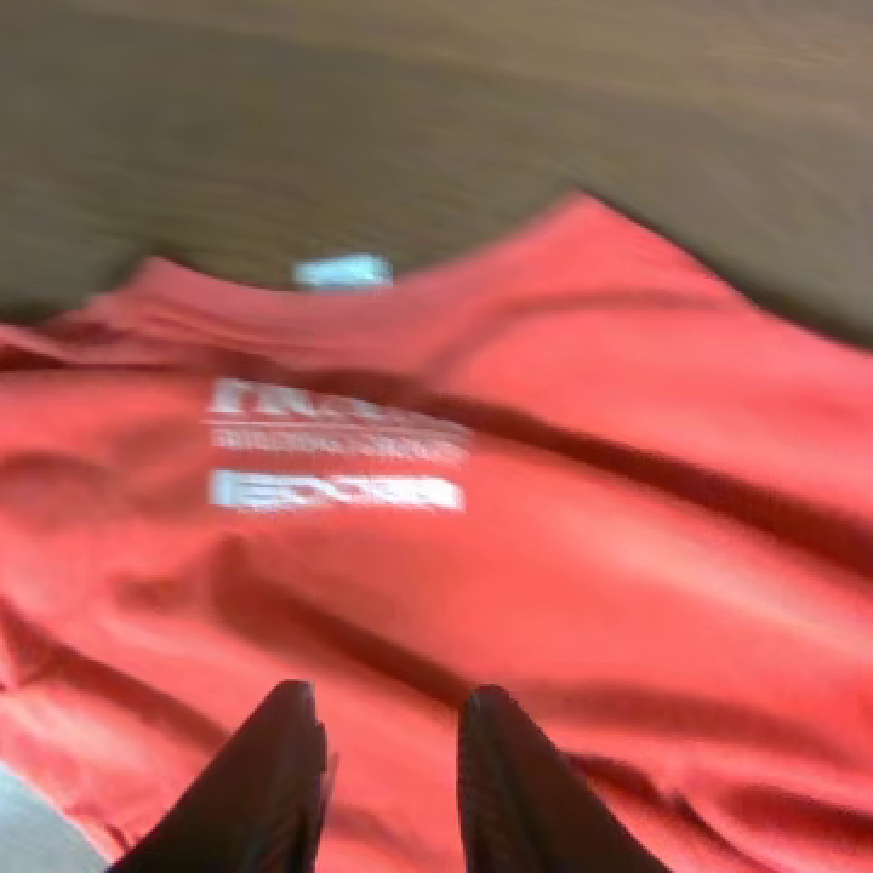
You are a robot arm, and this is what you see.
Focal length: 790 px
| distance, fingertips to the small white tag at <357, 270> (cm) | 24.4 |
